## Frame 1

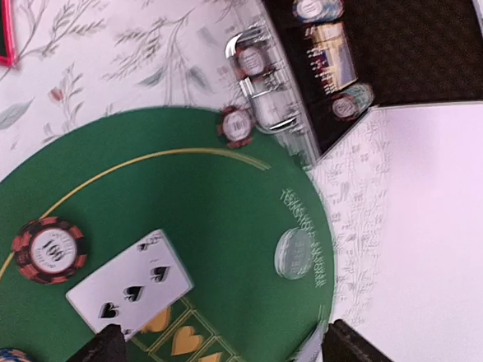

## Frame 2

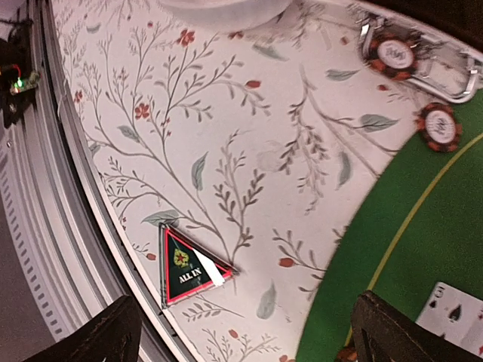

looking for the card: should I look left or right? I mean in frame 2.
right
